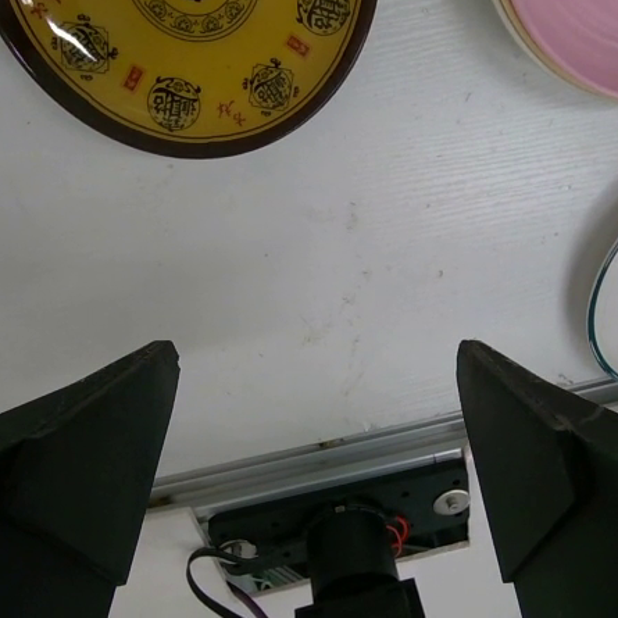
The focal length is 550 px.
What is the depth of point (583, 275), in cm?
33.4
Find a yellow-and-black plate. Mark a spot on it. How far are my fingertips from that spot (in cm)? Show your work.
Where the fingertips would meet: pixel (313, 351), depth ≈ 14.9 cm
Yellow-and-black plate: pixel (186, 54), depth ≈ 22.9 cm
Ahead = object depth - fingertip depth = 22.9 - 14.9 = 8.0 cm
Right of the fingertips ≈ -5.7 cm
Down from the fingertips ≈ -11.7 cm
Straight-line distance = sqrt(ahead^2 + right^2 + down^2) = sqrt(8.0^2 + (-5.7)^2 + (-11.7)^2) = 15.3 cm
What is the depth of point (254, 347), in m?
0.326
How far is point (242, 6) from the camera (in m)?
0.223
